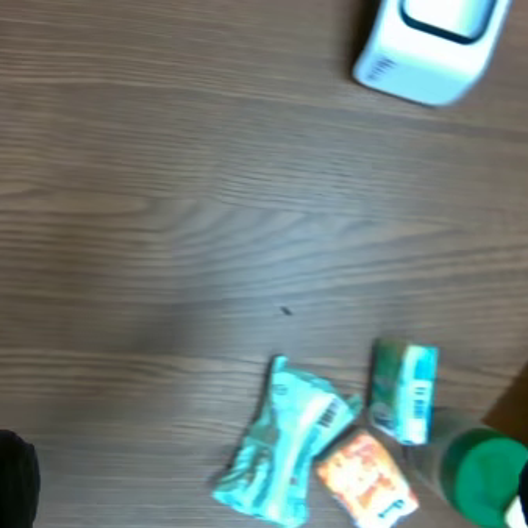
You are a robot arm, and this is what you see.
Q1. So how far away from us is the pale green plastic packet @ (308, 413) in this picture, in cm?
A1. 39.2 cm

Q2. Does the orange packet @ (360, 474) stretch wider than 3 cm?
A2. yes

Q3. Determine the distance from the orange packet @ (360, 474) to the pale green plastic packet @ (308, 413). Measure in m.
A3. 0.066 m

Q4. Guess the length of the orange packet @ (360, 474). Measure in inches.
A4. 3.1 in

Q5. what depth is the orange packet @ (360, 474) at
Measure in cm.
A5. 40.1 cm

